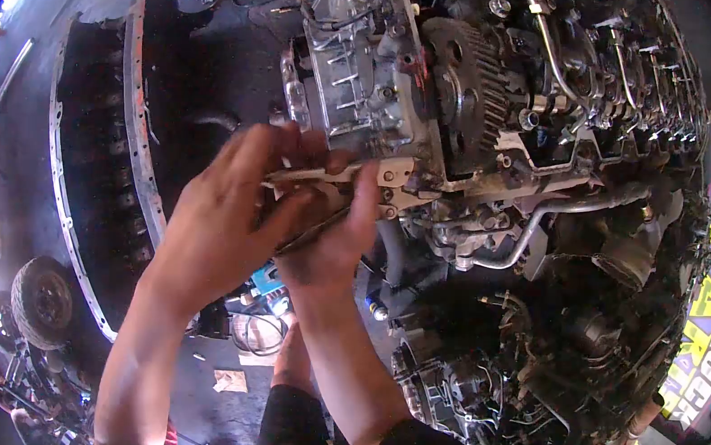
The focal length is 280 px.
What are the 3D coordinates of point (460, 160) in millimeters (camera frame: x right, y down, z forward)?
(102, -62, 253)

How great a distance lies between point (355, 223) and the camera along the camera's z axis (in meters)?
0.221

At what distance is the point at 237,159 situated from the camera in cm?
16.8

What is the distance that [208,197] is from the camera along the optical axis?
0.160m

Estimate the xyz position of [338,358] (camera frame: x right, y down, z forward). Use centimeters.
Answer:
(-1.8, 13.6, 25.5)

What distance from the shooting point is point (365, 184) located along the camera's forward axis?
0.215 m

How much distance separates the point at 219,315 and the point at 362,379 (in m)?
0.451

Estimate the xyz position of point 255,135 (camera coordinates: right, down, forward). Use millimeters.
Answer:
(-68, -59, 173)

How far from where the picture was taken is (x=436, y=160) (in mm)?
249

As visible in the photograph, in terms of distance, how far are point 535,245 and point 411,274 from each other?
666 millimetres

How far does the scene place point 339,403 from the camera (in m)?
0.268

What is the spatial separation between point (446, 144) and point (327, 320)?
7.96 inches

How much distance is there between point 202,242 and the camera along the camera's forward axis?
6.11 inches

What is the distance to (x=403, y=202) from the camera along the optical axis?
24.9 centimetres

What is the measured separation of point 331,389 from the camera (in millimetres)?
269
